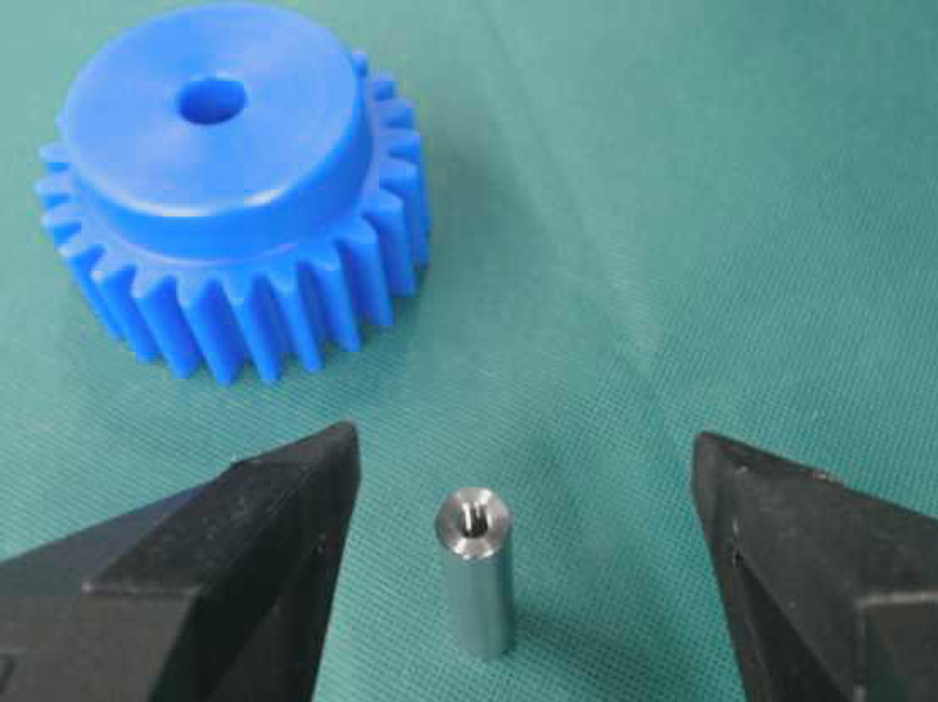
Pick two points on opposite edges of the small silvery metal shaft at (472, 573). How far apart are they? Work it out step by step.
Physical size ~ 1.1 cm
Edge pixels: (446, 573), (512, 573)
Size in the image = 512 - 446 = 66 px
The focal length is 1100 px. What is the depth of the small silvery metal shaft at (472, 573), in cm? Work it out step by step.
Depth = focal length * physical size / size in the image = 1100 * 1.1 / 66 = 18.3 cm
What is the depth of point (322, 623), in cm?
14.2
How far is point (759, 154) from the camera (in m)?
0.269
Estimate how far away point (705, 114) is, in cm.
27.6
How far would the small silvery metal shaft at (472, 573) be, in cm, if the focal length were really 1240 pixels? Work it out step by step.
Depth = focal length * physical size / size in the image = 1240 * 1.1 / 66 = 20.7 cm
